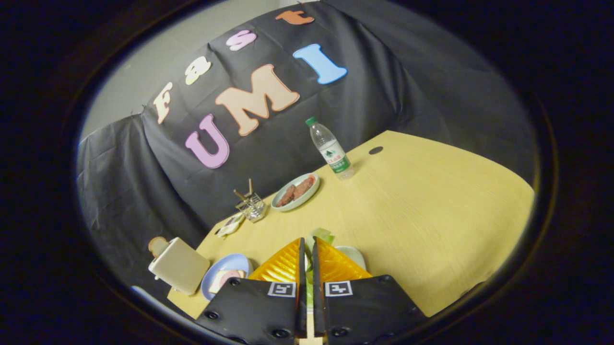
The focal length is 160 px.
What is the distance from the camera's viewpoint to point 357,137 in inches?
29.57

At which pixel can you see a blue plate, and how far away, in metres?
(230, 264), 0.360 metres

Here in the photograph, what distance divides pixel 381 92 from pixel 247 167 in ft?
2.914

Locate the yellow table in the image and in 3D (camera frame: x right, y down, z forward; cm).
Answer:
(431,216), at (20.0, 7.2, 19.9)

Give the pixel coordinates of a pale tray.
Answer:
(353, 255)

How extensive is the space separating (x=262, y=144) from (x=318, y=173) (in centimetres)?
37.1

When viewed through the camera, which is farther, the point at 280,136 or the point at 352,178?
the point at 280,136

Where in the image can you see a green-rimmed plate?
(297,193)

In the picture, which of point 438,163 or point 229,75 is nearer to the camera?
point 438,163

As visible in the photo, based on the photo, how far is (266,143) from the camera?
0.815 m

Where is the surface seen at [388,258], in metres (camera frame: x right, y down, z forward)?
(0.116, 0.139, 0.186)

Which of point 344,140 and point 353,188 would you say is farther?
point 344,140

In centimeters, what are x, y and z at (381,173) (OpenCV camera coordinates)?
(19.6, -1.7, 41.3)

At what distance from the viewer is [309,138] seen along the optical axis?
2.626 feet

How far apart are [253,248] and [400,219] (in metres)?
0.420

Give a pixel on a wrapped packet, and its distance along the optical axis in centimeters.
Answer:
[230,225], 67.5 centimeters

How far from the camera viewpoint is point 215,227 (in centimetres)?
88.7

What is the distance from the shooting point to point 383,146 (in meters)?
0.566

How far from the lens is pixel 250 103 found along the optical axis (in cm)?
72.3

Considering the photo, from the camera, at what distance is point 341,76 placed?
646 millimetres

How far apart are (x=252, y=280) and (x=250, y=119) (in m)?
0.874

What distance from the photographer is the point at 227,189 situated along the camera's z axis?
0.926 m

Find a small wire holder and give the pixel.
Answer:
(251,205)
